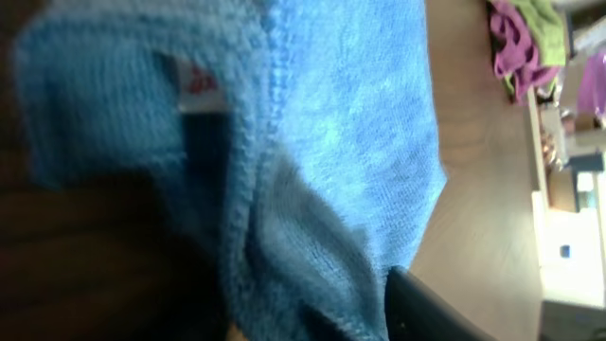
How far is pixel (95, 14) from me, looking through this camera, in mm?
62 millimetres

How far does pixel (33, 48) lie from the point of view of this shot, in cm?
6.2 centimetres

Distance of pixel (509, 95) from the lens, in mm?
636 millimetres

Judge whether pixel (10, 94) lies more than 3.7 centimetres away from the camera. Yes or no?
yes

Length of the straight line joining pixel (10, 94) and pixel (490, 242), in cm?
45.2 centimetres

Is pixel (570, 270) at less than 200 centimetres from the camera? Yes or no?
no

